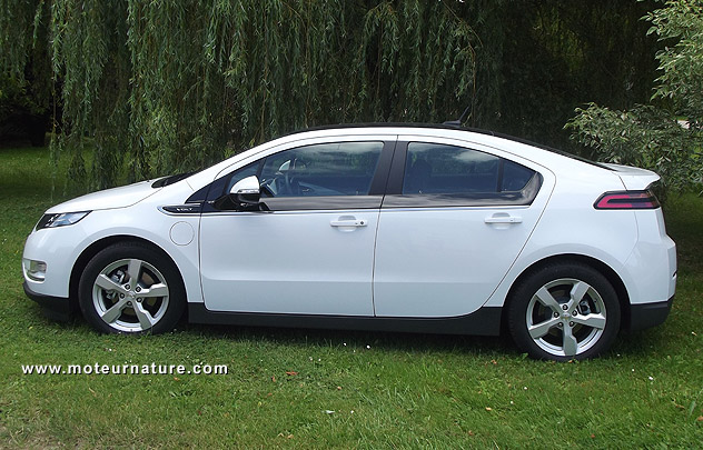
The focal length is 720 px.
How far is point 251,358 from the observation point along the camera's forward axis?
4758 mm

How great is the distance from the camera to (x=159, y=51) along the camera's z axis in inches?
273

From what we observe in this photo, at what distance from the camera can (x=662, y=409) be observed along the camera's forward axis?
3.97 meters

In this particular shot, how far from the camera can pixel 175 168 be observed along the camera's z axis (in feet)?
25.0

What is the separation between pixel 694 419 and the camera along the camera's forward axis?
12.6ft

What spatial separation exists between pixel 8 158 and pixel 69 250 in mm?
16872

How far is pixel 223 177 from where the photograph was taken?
4984 mm

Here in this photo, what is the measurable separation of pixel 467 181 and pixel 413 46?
2951 mm

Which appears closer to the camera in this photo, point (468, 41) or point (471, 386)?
point (471, 386)

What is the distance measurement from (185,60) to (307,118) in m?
1.32

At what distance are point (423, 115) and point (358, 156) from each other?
297 cm

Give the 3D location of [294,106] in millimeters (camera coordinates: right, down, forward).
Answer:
(-573, -1190, 7188)

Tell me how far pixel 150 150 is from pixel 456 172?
4758mm

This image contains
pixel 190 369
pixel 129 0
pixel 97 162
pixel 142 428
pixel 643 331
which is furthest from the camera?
pixel 97 162

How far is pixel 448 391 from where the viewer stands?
425 cm

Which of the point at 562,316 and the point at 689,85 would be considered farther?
the point at 689,85

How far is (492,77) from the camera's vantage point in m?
7.79

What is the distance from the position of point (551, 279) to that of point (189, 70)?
420 centimetres

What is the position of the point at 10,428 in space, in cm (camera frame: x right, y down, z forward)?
(-178, 106, 376)

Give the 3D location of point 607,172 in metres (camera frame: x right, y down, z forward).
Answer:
(1.69, -0.34, 4.73)

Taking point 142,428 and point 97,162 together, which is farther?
point 97,162

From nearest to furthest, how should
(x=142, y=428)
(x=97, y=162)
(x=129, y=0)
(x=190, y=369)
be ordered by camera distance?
(x=142, y=428) → (x=190, y=369) → (x=129, y=0) → (x=97, y=162)

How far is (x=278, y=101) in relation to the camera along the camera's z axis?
6992mm
